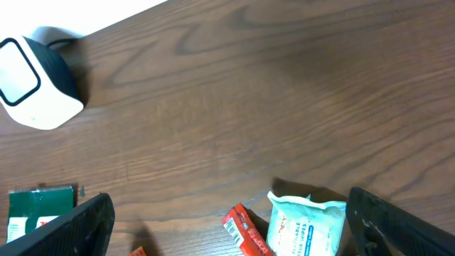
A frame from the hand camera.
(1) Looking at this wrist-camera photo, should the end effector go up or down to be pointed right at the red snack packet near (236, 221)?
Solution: down
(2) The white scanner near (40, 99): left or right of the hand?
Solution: left
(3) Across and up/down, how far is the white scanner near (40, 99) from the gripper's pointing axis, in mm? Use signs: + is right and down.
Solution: -268, 30
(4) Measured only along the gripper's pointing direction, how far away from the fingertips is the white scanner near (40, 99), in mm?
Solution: 241
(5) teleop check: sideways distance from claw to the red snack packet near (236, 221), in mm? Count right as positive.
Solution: 12
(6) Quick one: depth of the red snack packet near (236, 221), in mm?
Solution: 275
